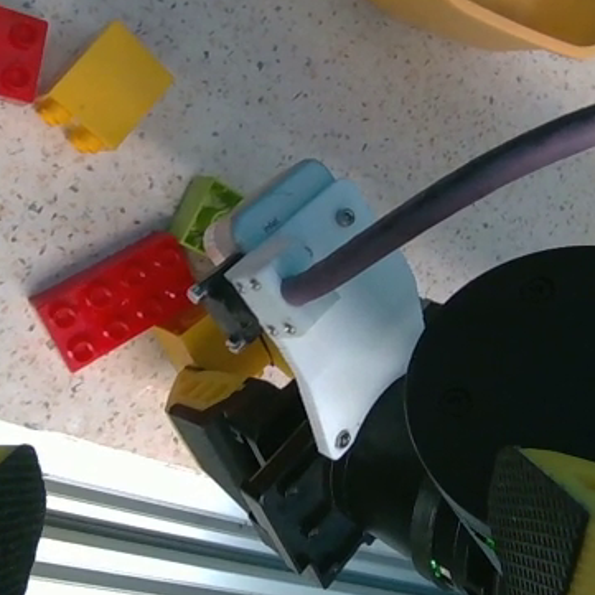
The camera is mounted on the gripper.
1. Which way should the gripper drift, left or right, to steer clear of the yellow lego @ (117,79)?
right
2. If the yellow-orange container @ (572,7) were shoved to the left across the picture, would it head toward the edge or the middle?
the middle
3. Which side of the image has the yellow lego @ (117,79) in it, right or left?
left
